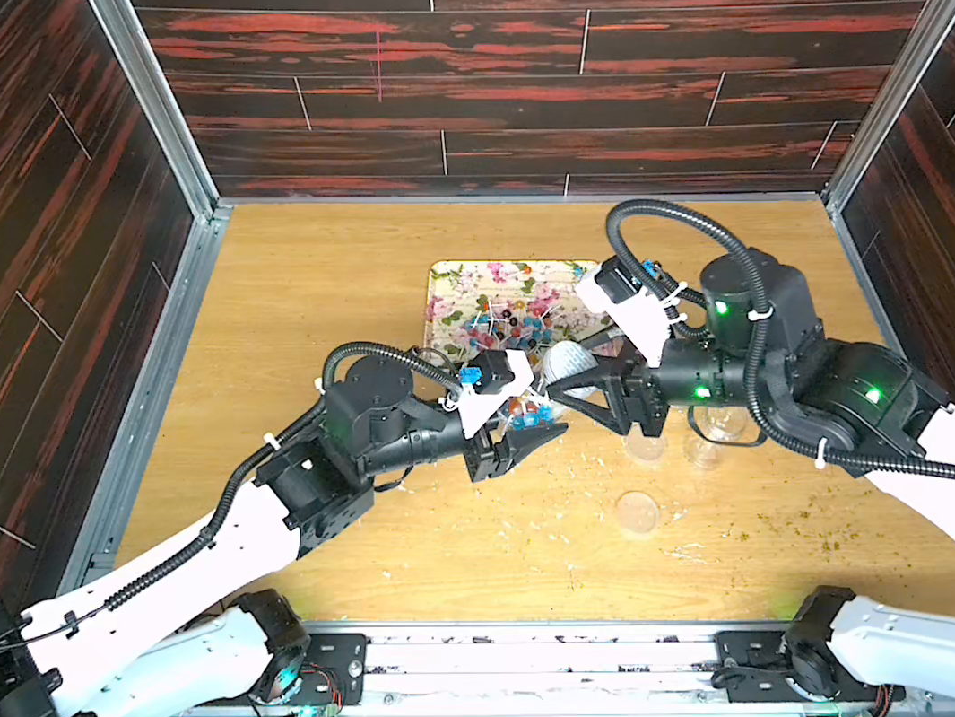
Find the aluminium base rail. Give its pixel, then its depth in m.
(463, 683), 0.751 m
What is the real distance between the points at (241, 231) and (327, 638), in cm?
70.5
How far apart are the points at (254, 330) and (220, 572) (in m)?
0.596
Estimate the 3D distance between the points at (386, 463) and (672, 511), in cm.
45.8
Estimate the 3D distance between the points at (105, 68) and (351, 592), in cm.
81.0
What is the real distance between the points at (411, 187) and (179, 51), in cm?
43.8
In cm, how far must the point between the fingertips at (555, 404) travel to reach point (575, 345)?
7.8
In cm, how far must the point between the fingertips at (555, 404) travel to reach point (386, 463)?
18.0
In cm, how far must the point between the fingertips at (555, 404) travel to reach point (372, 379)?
20.7
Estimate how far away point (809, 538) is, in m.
0.844
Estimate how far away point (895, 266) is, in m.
1.083
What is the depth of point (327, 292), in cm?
109.7
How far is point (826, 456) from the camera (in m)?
0.452
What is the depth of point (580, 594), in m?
0.806
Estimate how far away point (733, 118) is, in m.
1.101
